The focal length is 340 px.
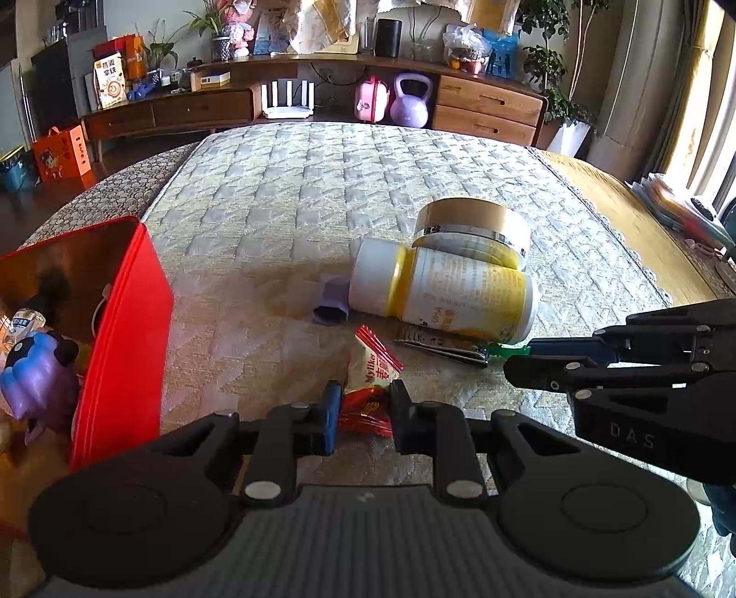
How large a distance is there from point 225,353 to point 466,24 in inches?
71.68

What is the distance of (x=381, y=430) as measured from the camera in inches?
5.89

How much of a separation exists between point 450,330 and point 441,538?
0.153 m

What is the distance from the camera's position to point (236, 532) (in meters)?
0.047

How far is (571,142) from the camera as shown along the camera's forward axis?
1.355 m

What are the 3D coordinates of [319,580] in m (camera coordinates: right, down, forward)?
(-0.007, 0.040, 0.038)

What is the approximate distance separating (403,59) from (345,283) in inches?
66.17

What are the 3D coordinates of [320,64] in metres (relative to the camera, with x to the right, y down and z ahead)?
(-0.229, -1.280, 1.482)

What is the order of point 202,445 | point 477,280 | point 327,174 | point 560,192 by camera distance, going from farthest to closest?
point 560,192, point 327,174, point 477,280, point 202,445

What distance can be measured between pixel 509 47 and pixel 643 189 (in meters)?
1.385

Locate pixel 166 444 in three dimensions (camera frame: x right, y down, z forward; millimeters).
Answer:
(-50, 35, 72)

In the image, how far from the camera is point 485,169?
15.89 inches

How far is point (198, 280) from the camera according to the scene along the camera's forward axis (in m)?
0.226

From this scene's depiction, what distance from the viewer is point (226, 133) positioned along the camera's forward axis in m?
0.408

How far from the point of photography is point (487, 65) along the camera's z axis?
1.313 meters

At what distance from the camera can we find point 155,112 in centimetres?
134.0

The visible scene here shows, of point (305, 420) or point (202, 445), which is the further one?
point (305, 420)

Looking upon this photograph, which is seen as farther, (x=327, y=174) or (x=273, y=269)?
(x=327, y=174)

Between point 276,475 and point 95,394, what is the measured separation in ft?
0.291

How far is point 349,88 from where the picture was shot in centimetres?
155.5

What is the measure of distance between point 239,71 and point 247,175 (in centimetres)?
152.4

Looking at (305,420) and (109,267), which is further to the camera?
(109,267)

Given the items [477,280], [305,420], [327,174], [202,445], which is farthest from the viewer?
[327,174]
